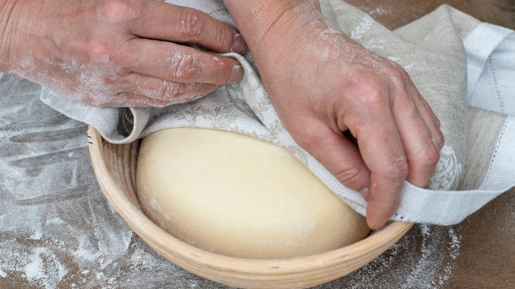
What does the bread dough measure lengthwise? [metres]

~0.190 m

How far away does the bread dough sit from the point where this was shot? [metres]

~0.586 m

